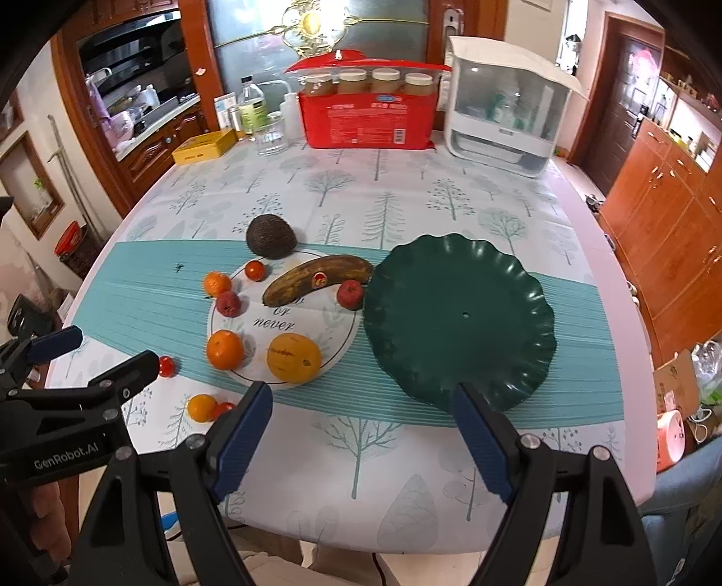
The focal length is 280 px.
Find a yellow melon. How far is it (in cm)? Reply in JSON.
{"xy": [292, 357], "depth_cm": 25.1}
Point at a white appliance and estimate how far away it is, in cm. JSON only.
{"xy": [507, 96], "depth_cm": 38.2}
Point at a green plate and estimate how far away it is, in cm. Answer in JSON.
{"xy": [455, 310], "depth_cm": 31.9}
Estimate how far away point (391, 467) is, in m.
0.238
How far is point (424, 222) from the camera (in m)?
0.414
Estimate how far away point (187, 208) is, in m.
0.470
